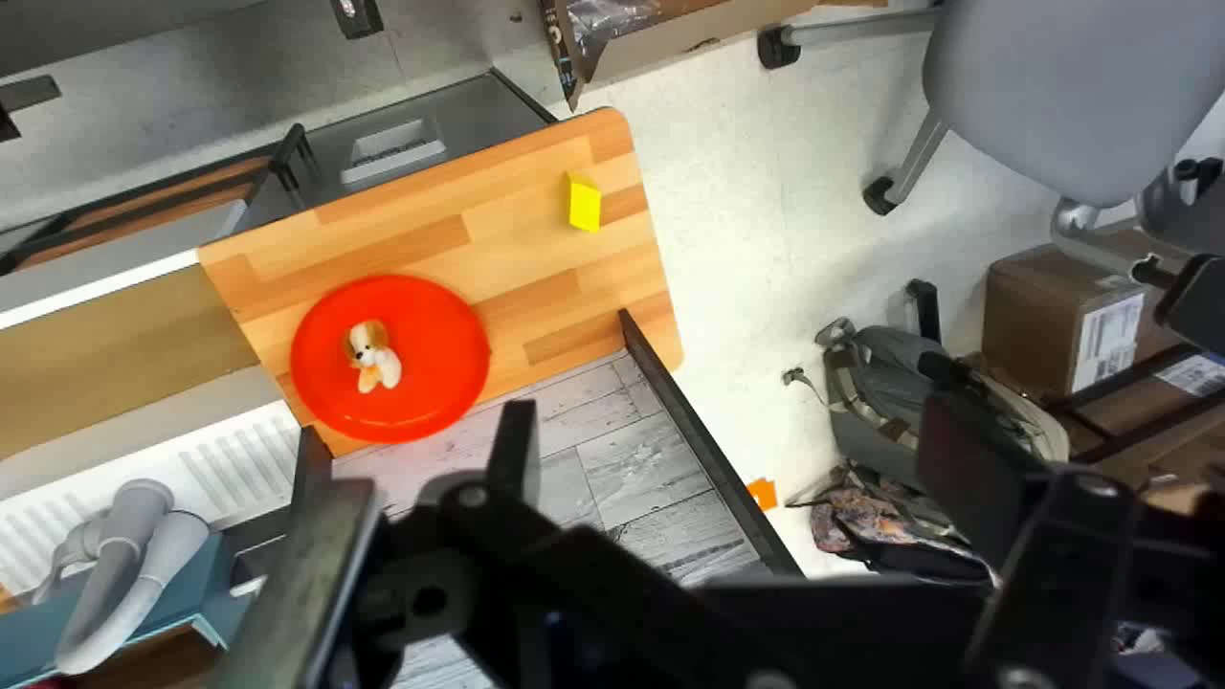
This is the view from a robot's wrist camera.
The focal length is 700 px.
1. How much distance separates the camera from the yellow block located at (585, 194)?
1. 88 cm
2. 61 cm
2.
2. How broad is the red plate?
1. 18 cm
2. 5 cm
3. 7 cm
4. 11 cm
1.
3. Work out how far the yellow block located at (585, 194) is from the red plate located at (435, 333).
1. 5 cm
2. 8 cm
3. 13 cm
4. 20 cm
4.
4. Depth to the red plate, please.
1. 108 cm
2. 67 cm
2.
